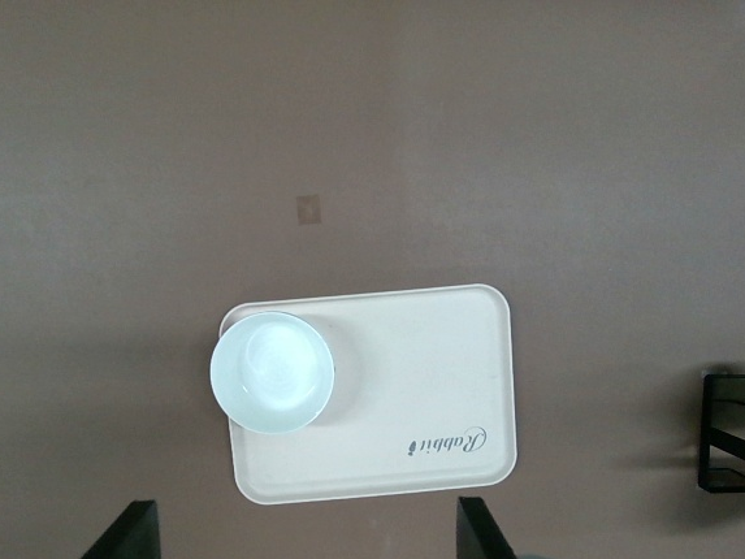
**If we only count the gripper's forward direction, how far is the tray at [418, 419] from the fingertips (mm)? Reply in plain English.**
Depth-wise, along the approach, the tray at [418, 419] lies in front of the fingers by 379 mm.

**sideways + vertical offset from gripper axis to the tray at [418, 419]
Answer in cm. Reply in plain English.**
Aligning the claw with the tray at [418, 419] in the gripper's frame takes 9.2 cm to the right and 8.2 cm down.

